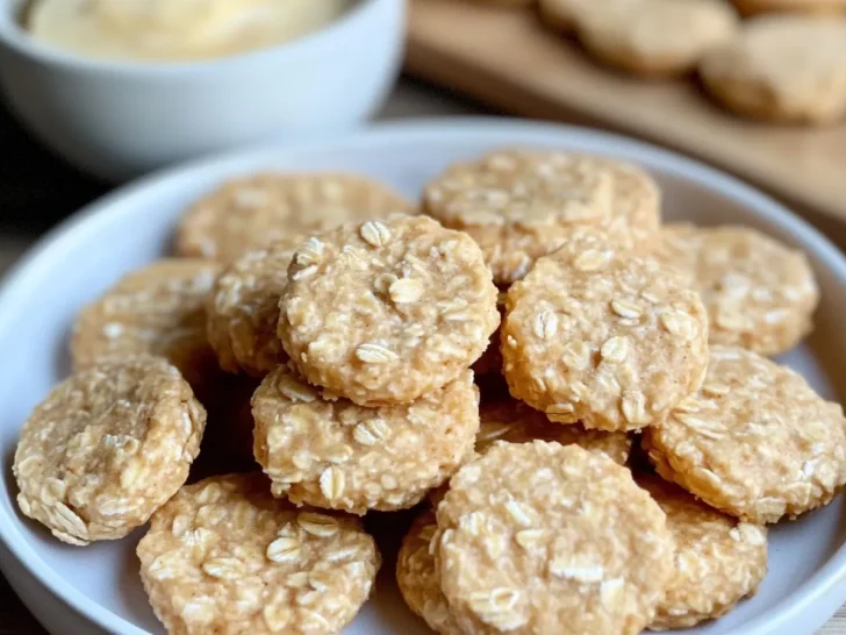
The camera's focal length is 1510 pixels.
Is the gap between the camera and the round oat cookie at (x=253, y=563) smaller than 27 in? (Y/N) Y
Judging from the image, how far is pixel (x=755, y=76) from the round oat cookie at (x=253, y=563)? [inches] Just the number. 9.0
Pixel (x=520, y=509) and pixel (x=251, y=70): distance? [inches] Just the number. 6.5
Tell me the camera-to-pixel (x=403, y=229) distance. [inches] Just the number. 12.7
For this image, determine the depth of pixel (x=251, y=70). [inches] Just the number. 16.0
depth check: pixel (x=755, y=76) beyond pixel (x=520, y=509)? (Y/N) Y
